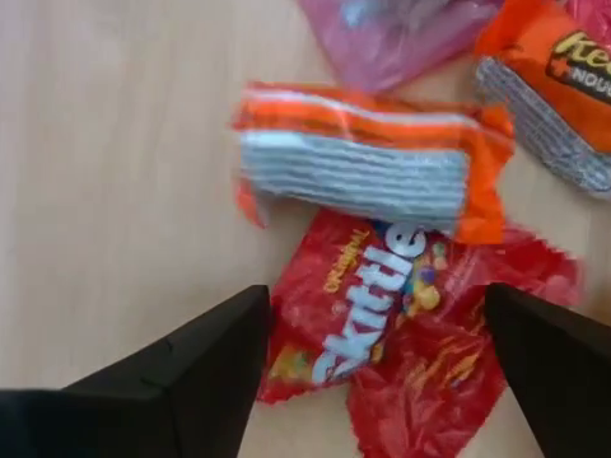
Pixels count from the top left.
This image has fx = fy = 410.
The surface at 544,314 is at a depth of 8.1 centimetres.
The estimated depth of the surface at 325,68 from the camera is 11.9 centimetres.
The range from the camera to the surface at 173,20 is 12.0 centimetres.
The distance from the camera to the surface at 60,288 comes out to 11.7 centimetres.
The estimated distance from the surface at 60,288 to the surface at 325,68 is 9.5 centimetres.
The surface at 265,308 lies at roughly 10.3 centimetres from the camera.
